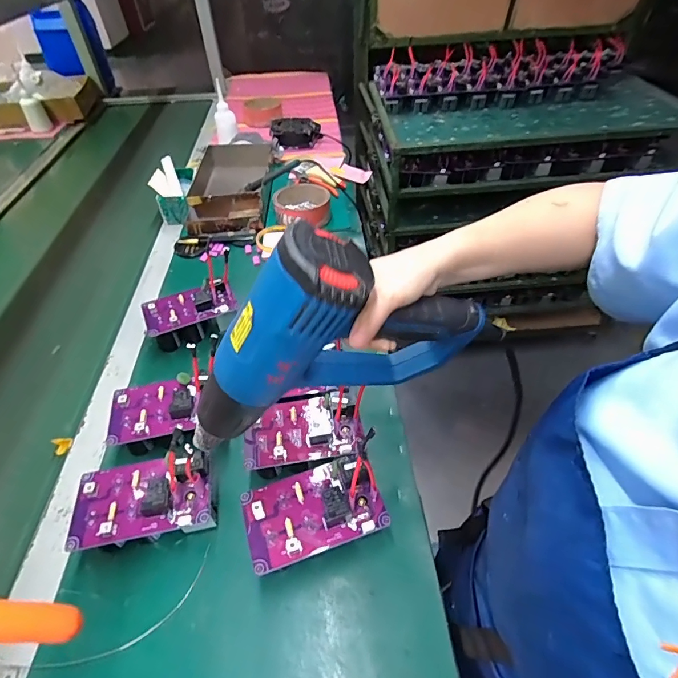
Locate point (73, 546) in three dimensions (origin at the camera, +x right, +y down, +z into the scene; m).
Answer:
(-0.260, 0.204, 0.413)

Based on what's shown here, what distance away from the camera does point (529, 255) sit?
362 mm

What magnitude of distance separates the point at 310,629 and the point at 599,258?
1.390ft

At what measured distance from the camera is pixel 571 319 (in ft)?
5.016

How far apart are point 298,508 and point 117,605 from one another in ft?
0.661

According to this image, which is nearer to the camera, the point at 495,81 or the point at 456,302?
the point at 456,302

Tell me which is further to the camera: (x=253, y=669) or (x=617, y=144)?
(x=617, y=144)

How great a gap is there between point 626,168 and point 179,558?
4.623ft

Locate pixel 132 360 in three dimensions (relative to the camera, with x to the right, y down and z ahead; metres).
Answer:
(-0.321, 0.033, 0.653)

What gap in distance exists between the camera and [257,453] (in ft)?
1.578

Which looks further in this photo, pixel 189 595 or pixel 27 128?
pixel 27 128

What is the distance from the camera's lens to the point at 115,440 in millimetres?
495

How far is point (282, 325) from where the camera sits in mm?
289

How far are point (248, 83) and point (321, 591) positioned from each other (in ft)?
5.641

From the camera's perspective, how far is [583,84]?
1248 millimetres

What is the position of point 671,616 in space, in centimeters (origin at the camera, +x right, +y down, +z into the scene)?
(14.6, 12.2, 18.4)

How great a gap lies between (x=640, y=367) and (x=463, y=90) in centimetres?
121.7

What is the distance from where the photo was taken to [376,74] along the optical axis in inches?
50.60

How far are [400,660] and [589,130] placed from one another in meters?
1.241

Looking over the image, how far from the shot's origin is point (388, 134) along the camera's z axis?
1.118 metres

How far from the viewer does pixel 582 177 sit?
116.8cm

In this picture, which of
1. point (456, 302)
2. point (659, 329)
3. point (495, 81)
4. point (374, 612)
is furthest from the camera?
point (495, 81)

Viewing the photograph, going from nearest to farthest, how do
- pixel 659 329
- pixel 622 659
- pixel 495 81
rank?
1. pixel 622 659
2. pixel 659 329
3. pixel 495 81
